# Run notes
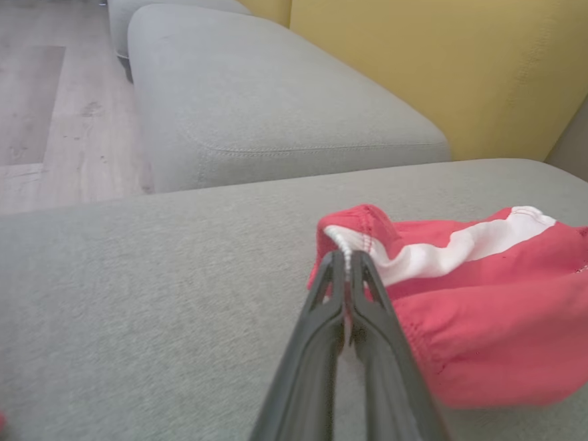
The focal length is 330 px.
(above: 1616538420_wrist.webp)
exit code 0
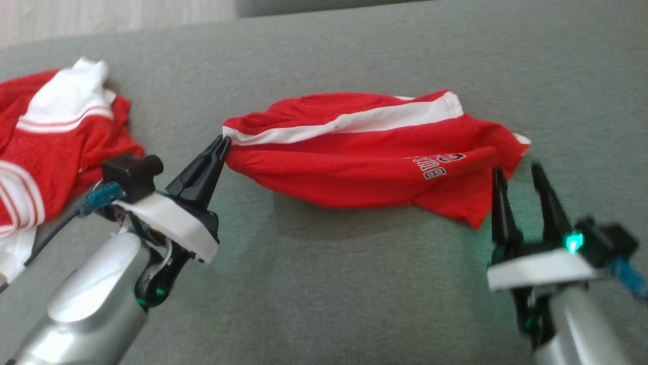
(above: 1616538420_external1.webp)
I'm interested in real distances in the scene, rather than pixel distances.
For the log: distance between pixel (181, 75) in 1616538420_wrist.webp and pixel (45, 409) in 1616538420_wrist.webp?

About 63.1 cm.

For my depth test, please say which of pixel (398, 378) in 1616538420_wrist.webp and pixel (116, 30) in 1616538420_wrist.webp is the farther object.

Pixel (116, 30) in 1616538420_wrist.webp.

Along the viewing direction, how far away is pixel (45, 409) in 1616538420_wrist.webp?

About 16.4 cm.

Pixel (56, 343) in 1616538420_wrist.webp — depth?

About 19.1 cm.

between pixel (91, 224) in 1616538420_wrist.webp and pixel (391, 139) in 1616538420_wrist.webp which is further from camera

Pixel (391, 139) in 1616538420_wrist.webp.

